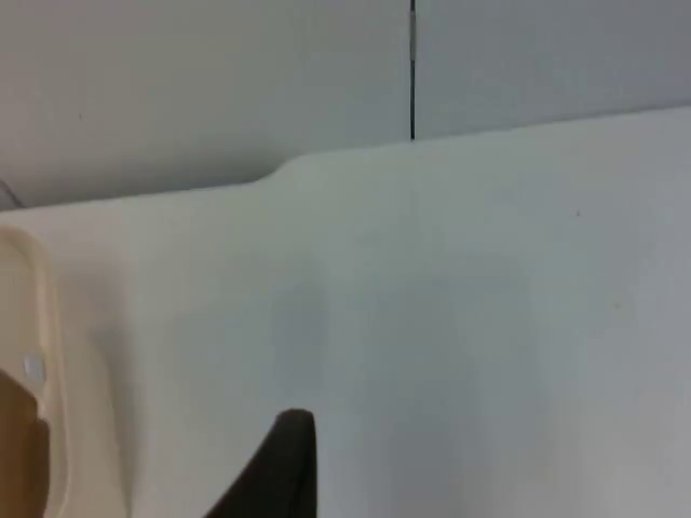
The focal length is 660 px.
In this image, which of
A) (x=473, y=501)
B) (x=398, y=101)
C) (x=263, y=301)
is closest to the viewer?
(x=473, y=501)

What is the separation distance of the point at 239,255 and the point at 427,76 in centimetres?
22.9

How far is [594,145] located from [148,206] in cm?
42.2

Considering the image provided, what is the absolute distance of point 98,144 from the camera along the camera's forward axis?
0.614m

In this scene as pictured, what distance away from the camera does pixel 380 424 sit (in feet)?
1.598

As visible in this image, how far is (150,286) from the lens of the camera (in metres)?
0.573

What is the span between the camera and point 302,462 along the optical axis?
9.1 cm

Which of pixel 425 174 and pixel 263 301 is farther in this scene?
pixel 425 174

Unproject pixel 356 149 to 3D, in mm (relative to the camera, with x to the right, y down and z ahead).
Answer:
(12, -126, 643)

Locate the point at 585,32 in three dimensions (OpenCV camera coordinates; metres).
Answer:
(0.203, -0.207, 0.560)

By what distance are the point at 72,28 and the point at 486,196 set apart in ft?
1.205

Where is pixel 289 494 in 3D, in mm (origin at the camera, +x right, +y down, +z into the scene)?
(-7, 27, 81)

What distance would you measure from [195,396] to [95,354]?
8.1cm

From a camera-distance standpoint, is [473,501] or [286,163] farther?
[286,163]

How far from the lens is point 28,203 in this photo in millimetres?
674

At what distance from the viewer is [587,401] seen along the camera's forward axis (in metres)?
0.483

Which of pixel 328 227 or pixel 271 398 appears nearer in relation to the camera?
pixel 271 398

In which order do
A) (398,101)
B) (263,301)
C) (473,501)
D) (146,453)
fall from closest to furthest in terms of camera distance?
(473,501), (146,453), (263,301), (398,101)

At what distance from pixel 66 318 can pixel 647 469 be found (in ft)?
1.296

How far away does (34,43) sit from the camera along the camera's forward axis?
518 mm

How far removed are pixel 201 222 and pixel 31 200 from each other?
197 millimetres

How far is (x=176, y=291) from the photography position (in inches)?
22.36

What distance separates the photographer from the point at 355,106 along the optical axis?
603mm
